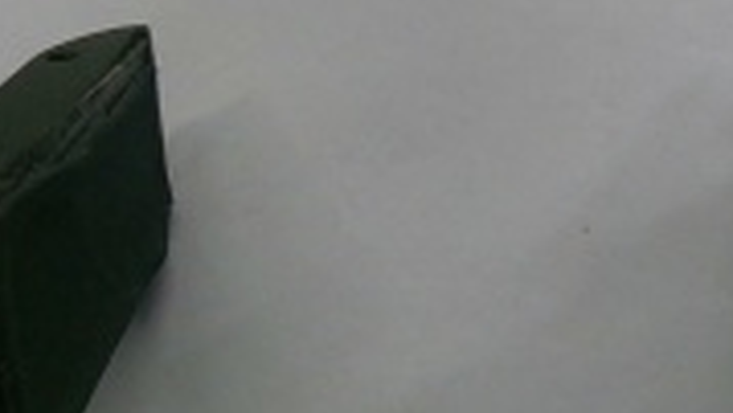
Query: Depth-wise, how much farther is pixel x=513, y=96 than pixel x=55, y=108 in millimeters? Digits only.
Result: 34
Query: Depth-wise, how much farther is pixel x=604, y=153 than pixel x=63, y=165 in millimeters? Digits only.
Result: 34
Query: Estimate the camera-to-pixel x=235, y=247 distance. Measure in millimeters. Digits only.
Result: 106
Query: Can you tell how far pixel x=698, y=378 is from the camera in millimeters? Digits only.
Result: 98
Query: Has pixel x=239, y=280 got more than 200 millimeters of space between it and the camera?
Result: no
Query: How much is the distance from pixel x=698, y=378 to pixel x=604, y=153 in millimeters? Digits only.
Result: 28
